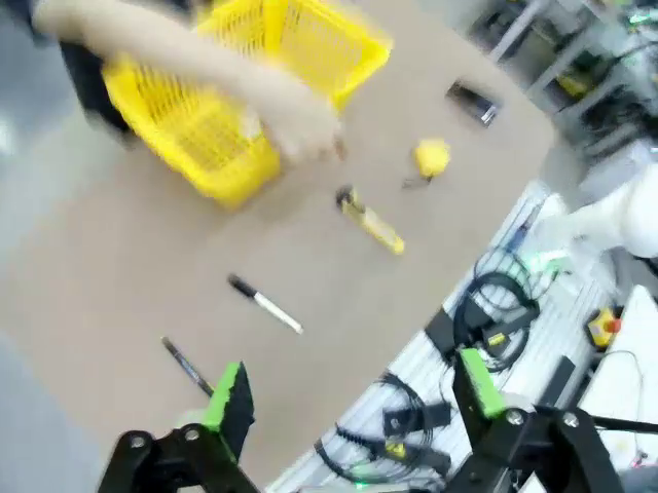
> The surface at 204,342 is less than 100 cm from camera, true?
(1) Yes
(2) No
1
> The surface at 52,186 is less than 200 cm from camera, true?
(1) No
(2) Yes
2
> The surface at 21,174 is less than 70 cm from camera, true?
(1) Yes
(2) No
2
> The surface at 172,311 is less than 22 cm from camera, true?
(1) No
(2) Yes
1
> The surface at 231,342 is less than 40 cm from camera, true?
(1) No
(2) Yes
1
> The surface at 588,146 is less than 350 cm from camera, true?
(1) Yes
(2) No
1
